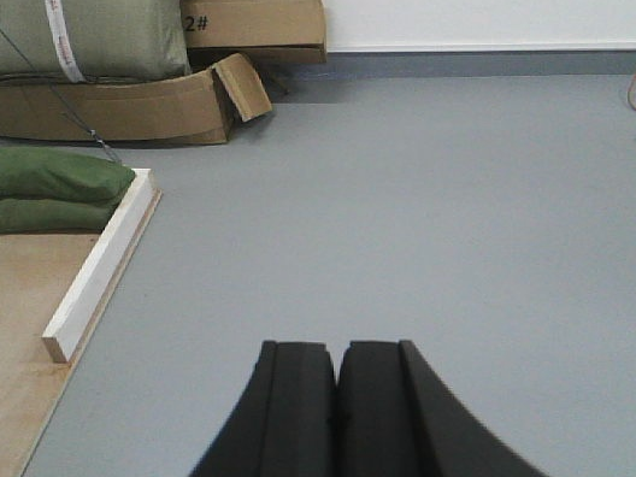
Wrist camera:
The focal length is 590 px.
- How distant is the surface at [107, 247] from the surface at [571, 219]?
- 1252 mm
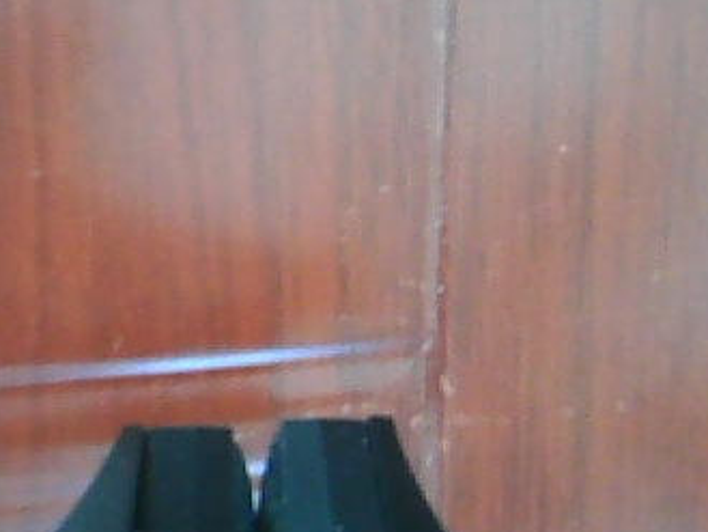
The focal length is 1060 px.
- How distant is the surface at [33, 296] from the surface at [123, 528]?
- 77 mm
